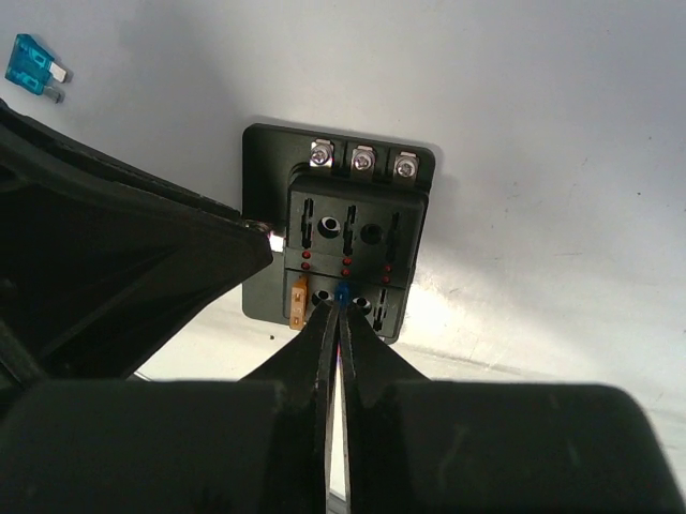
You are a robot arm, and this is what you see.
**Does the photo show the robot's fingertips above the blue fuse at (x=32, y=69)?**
No.

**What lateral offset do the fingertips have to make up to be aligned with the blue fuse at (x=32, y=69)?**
Should be 11.4 cm left.

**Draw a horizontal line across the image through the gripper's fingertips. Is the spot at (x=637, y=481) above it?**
No.

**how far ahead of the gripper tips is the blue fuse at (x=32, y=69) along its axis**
I'd say 7.6 cm.

